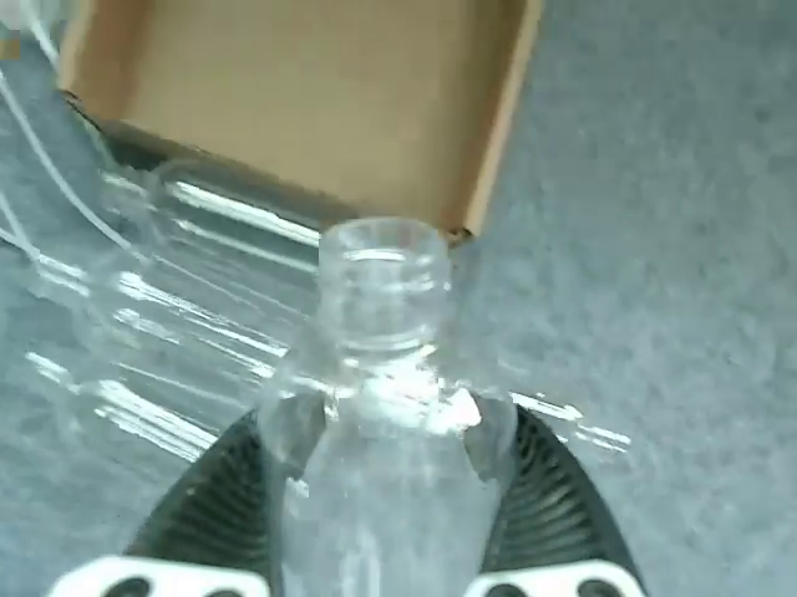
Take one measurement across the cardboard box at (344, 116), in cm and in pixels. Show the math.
Real size ≈ 15.4 cm
Endpoints: (90, 116), (511, 116)
Size in the image = 511 - 90 = 421 px
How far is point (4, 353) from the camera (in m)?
0.222
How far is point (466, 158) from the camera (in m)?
0.248
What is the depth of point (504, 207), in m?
0.251
